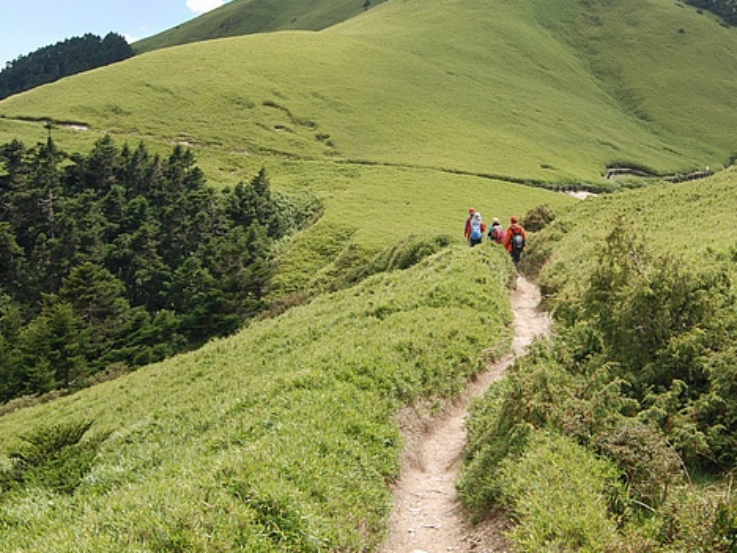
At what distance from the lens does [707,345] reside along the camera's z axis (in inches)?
466

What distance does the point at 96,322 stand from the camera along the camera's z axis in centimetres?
6068

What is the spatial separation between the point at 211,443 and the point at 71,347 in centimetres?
4149

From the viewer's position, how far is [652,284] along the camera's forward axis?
515 inches

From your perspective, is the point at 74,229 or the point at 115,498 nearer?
the point at 115,498

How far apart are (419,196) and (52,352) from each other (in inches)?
1641

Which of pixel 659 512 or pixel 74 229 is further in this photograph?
pixel 74 229

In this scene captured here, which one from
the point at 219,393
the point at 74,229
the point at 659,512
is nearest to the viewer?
the point at 659,512

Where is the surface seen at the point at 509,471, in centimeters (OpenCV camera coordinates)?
(223, 306, 1066)

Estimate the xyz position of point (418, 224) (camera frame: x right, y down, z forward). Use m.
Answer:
(5.00, -5.08, 67.18)

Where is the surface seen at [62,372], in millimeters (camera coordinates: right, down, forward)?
(-20973, 6647, 50708)

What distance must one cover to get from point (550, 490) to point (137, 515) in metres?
5.48

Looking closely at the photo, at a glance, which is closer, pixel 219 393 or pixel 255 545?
pixel 255 545

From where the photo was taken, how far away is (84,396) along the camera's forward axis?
37405mm

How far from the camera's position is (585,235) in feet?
110

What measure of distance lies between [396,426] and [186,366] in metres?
19.2

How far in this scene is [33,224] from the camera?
75795mm

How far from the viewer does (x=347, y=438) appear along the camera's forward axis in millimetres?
12587

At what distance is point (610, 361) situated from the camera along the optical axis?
13.3 m

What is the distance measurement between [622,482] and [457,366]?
26.6ft

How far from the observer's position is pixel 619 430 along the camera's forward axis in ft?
35.0

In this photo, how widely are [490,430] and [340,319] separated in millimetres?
12699

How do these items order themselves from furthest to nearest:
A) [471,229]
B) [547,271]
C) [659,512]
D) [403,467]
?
[471,229]
[547,271]
[403,467]
[659,512]
